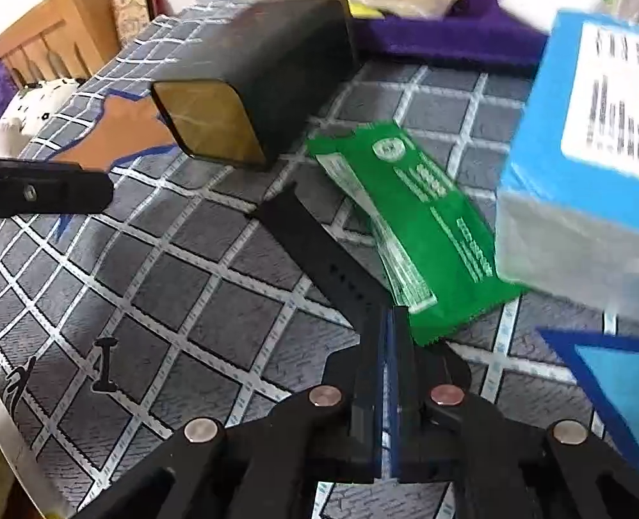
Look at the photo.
how far away is the black strap located at x=326, y=255 from the camera in this shot Answer: 6.9 inches.
Depth reading at the surface at x=308, y=133? Answer: 9.0 inches.
Give me the range from the camera to the green sachet located at x=422, y=229. Answer: 6.3 inches.
How far does the surface at x=569, y=269 lie from the point of view of this shot? Answer: 4.6 inches.
I need to know which of the surface at x=453, y=351 and the blue tissue pack located at x=620, y=165 is farther from the camera. Answer: The surface at x=453, y=351.
I'd like the distance from the camera to the surface at x=488, y=356. Answer: 5.1 inches.
Between the surface at x=604, y=80 and the surface at x=106, y=285, how much farther out is the latter? Answer: 3.4 inches.
